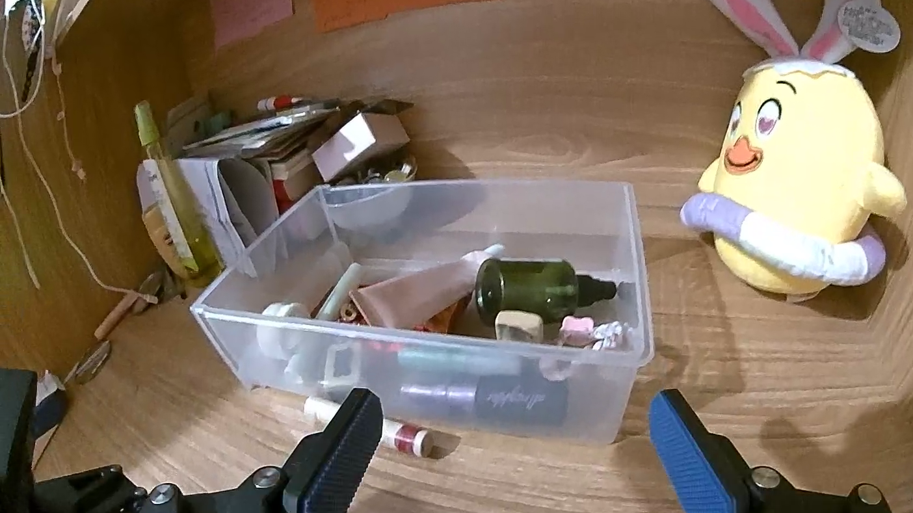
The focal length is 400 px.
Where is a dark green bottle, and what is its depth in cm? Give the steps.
Location: (547, 290)
Edge pixels: (544, 320), (547, 261)
Size in the image = √((547 − 544)² + (320 − 261)²) = 59 px
Physical size ≈ 3.6 cm
Distance from the camera = focal length × physical size ÷ size in the image = 400 × 3.6 ÷ 59 = 24.4 cm
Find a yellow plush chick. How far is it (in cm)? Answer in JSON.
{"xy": [804, 155], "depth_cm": 18.7}
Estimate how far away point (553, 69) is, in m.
0.33
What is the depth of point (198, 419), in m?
0.22
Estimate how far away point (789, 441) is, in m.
0.17
